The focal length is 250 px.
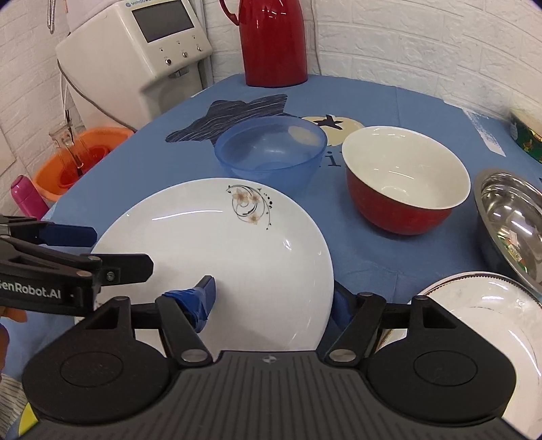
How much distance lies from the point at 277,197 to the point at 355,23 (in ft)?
1.66

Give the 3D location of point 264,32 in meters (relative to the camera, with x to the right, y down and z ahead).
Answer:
(-0.013, -0.373, 0.400)

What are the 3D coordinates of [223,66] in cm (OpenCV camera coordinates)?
(-13.2, -43.1, 60.6)

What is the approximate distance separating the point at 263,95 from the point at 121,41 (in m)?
0.35

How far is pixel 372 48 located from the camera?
42.7 centimetres

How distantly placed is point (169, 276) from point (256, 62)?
466 mm

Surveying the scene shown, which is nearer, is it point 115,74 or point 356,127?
point 356,127

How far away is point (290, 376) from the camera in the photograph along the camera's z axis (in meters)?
0.05

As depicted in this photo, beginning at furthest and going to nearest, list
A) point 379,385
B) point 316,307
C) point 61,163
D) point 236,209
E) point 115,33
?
1. point 61,163
2. point 115,33
3. point 236,209
4. point 316,307
5. point 379,385

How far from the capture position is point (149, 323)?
8.0 cm

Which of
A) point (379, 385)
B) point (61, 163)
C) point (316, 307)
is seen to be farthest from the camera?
point (61, 163)

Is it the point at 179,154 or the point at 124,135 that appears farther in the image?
the point at 124,135

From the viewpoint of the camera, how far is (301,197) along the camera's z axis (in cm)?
23.4

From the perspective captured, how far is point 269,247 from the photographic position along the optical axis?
0.17m

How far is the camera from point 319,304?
12.0 cm

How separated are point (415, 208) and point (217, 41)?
67.2 cm

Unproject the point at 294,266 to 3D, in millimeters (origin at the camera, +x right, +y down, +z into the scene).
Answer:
(14, 28, 153)

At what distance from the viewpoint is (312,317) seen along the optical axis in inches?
4.80

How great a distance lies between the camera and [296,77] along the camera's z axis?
468 mm

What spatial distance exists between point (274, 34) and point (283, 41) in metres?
0.02

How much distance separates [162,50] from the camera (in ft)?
1.41

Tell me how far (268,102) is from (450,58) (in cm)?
41.9

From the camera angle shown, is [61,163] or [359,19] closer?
[359,19]
